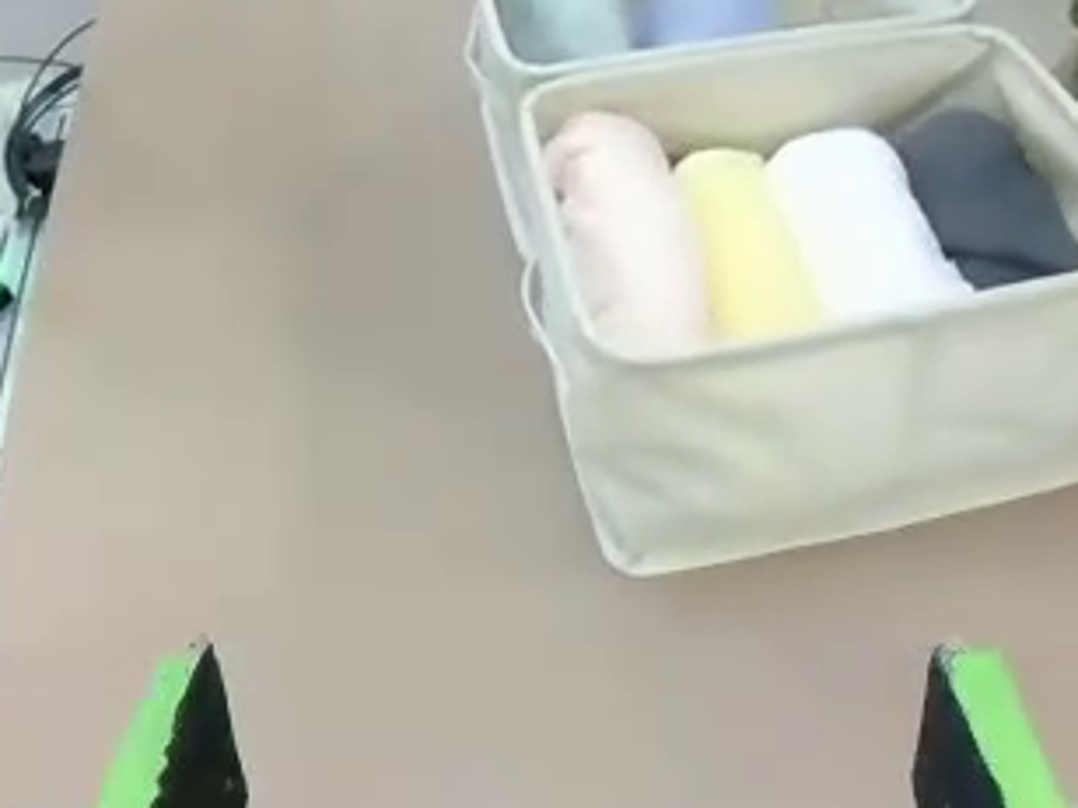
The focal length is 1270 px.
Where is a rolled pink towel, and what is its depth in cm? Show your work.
Location: (621, 229)
Edges: (565, 251), (687, 219)
Apparent span = sqrt((687 - 565)^2 + (251 - 219)^2) = 126 px
Real span ≈ 6.5 cm
Depth = focal length * real span / apparent span = 1270 * 6.5 / 126 = 65.5 cm
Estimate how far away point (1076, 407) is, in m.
0.569
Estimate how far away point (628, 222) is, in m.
0.620
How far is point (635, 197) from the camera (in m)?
0.630
